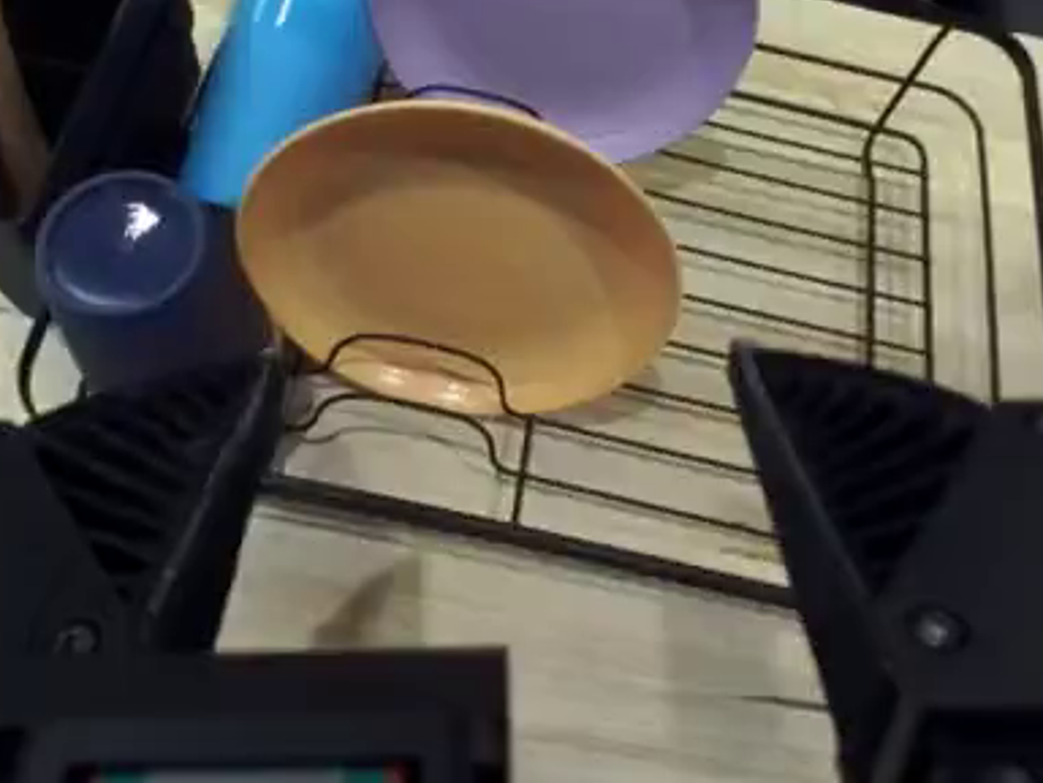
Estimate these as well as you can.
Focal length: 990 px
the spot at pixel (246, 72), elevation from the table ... 3 in
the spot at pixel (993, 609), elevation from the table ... 14 in
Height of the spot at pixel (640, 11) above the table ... 4 in
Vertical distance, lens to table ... 17 in
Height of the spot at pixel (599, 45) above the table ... 3 in
